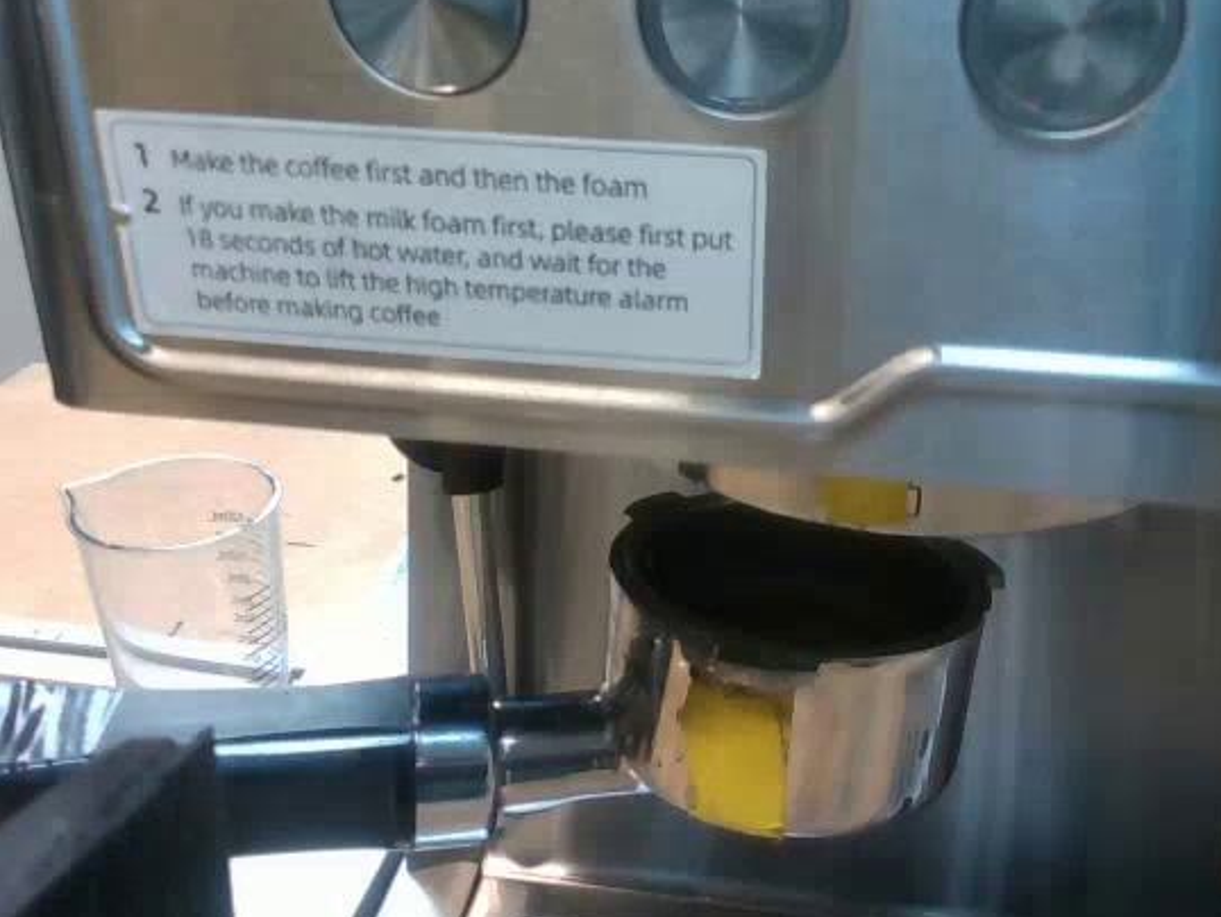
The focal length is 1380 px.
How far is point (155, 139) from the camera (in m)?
0.148
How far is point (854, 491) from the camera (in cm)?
17.3
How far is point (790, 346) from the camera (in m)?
0.149
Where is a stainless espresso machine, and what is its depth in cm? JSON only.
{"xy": [856, 309], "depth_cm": 14.6}
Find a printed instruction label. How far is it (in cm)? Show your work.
Position in the image: (282, 232)
Endpoints: (118, 224), (762, 264)
Span in pixels = sqrt((762 - 118)**2 + (264 - 224)**2) = 645 px
Actual span ~ 7.1 cm
Distance = focal length * actual span / span in pixels = 1380 * 7.1 / 645 = 15.2 cm
